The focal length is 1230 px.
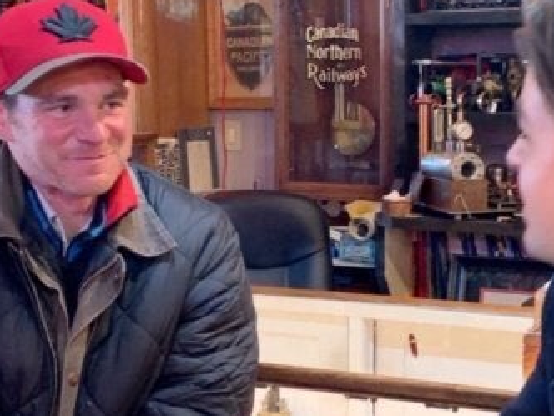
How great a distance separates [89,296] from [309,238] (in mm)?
2090

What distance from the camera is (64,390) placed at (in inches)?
68.4

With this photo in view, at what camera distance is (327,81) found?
5.07m

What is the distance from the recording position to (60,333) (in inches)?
68.0

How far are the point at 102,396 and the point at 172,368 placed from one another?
0.11 metres

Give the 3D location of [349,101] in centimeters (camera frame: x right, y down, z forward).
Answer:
(30, -44, 505)

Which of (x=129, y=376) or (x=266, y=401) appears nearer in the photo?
(x=129, y=376)

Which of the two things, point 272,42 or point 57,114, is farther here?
point 272,42

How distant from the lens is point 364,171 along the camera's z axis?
200 inches

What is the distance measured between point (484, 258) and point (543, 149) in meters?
3.72

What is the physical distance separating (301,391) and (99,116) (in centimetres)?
66

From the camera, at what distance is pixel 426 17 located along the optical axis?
4.72 meters

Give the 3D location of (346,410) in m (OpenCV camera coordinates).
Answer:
(0.12, 0.35, 2.09)

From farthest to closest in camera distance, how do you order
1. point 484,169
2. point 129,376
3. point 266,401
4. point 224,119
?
point 224,119
point 484,169
point 266,401
point 129,376

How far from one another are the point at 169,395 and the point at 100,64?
1.62ft

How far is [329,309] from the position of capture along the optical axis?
128 inches

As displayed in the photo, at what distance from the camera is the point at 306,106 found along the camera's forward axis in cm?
513

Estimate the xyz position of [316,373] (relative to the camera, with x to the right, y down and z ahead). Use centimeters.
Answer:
(6, 27, 201)

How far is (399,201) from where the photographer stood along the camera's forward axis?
184 inches

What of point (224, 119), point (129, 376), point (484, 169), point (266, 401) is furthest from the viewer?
point (224, 119)

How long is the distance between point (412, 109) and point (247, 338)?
3.09m

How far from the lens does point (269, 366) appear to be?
2043 mm

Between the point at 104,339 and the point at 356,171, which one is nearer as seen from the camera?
the point at 104,339
